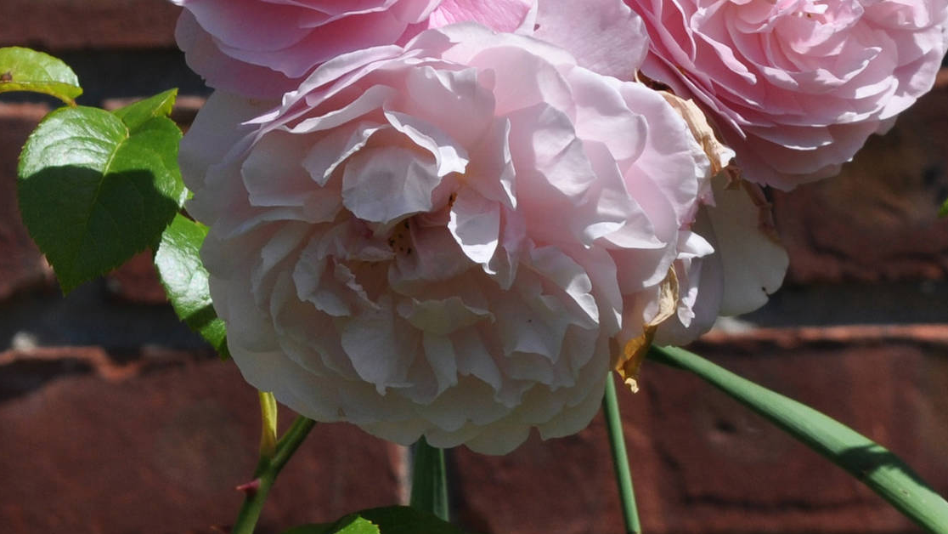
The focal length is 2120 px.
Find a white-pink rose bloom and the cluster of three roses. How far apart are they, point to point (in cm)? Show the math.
White-pink rose bloom: pixel (449, 229), depth ≈ 45.7 cm
Cluster of three roses: pixel (509, 82), depth ≈ 44.8 cm
Offset in the image plane ≈ 3.4 cm
Depth offset = 45.7 - 44.8 = 0.9 cm
Total distance = √(offset in the image plane² + depth offset²) = √(3.4² + 0.9²) = 3.5 cm
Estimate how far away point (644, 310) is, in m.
0.463
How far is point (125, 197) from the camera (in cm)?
52.3
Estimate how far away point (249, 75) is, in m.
0.465
